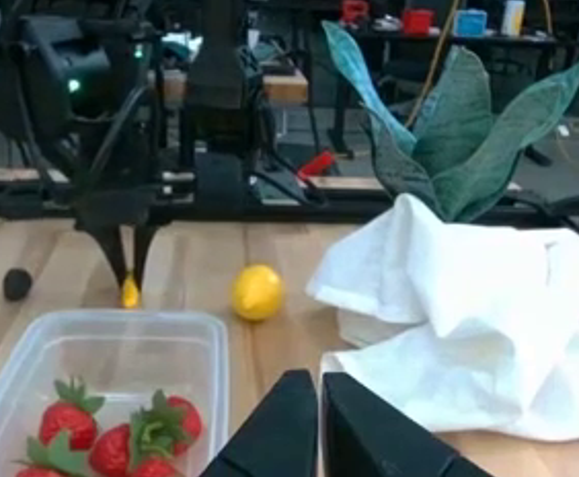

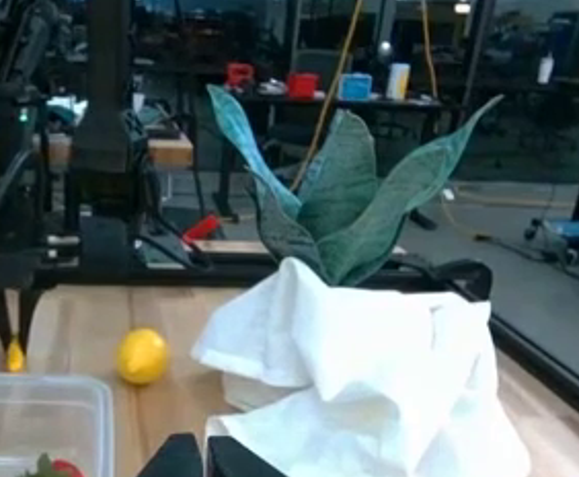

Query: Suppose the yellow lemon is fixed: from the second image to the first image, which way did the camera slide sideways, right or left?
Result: left
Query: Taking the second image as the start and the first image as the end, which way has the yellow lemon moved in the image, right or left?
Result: right
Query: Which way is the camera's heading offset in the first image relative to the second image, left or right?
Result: left
